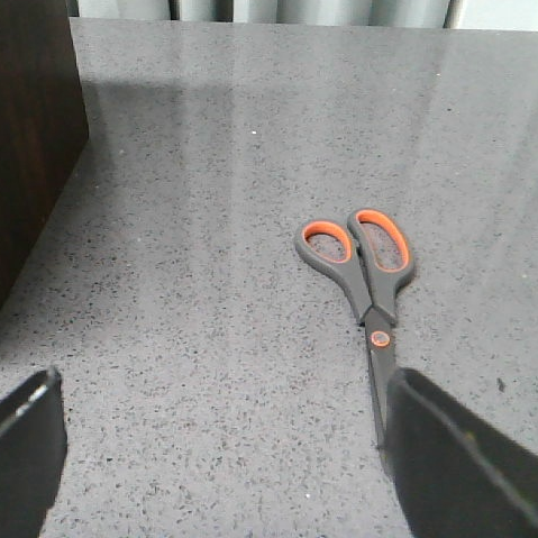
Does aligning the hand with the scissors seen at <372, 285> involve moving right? yes
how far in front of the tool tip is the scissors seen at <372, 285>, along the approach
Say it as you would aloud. twenty-two centimetres
